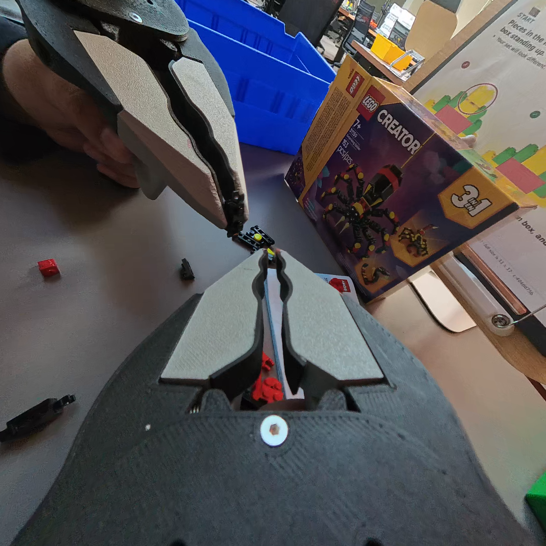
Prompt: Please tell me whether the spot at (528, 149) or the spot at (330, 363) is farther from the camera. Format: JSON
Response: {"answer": "spot at (528, 149)"}

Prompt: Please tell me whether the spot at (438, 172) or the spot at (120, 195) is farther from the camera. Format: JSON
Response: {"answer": "spot at (120, 195)"}

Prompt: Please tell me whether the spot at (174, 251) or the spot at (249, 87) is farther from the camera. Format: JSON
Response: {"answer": "spot at (249, 87)"}

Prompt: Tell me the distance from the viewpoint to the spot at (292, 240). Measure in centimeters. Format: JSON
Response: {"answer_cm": 25.7}

